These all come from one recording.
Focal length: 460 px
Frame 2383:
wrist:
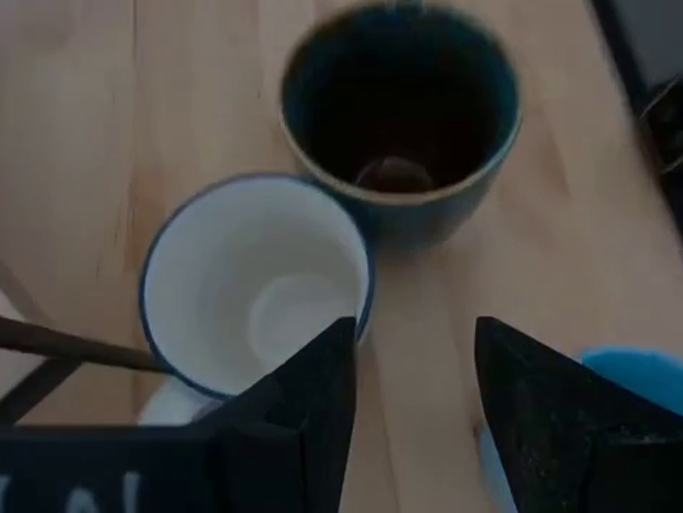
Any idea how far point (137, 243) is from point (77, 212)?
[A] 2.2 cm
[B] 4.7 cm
B
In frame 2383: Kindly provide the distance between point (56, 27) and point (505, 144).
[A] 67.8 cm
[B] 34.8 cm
B
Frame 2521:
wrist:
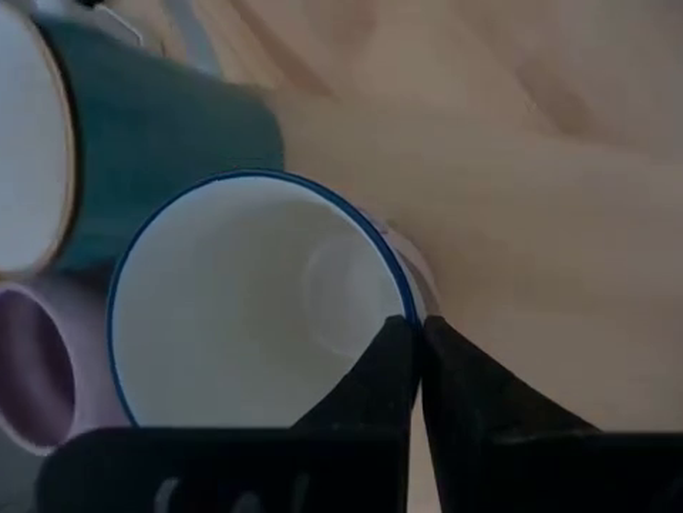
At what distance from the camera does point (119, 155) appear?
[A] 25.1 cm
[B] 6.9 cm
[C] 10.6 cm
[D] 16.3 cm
D
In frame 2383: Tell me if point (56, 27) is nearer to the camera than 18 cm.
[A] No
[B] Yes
A
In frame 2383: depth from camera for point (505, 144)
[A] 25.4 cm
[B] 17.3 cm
B
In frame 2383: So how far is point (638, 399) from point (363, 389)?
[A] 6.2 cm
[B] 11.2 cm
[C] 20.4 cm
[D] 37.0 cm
C
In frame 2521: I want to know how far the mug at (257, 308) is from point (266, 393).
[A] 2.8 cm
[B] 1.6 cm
A
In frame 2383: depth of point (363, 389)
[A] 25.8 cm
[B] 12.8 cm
A
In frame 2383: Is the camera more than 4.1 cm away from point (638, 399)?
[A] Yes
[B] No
A
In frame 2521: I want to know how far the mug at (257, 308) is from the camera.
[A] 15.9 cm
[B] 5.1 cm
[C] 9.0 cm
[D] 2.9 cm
A
